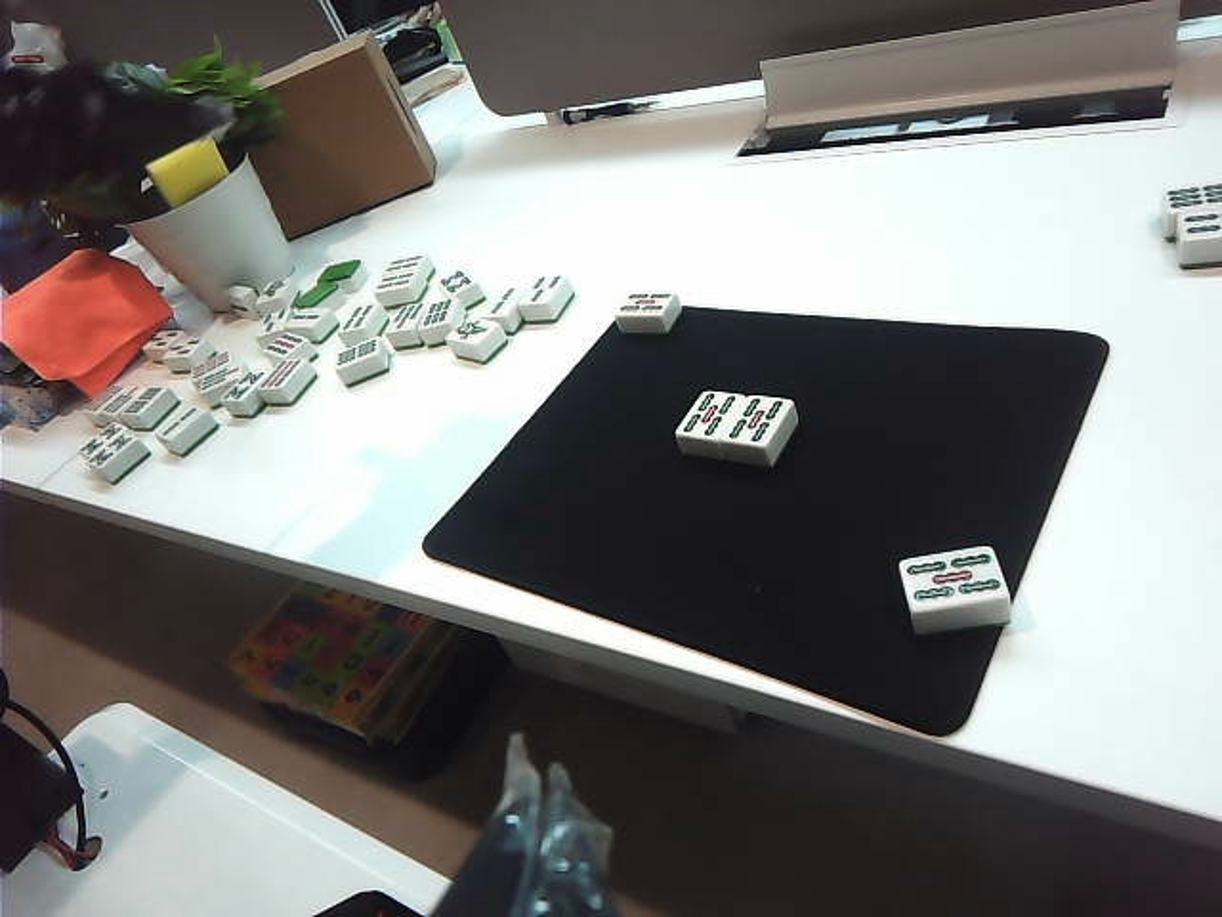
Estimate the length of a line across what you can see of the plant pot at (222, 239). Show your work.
Real span ≈ 13.3 cm
Edge pixels: (170, 272), (274, 212)
Span in the image = √((274 - 170)² + (272 - 212)²) = 120 px
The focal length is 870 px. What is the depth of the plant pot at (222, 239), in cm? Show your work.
Distance = focal length · real span / span in the image = 870 · 13.3 / 120 = 96.4 cm
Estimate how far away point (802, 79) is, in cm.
88.5
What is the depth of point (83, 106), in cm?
44.3
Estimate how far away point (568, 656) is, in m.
0.51
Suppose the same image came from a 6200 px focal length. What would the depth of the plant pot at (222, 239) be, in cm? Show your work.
Distance = focal length · real span / span in the image = 6200 · 13.3 / 120 = 687.2 cm
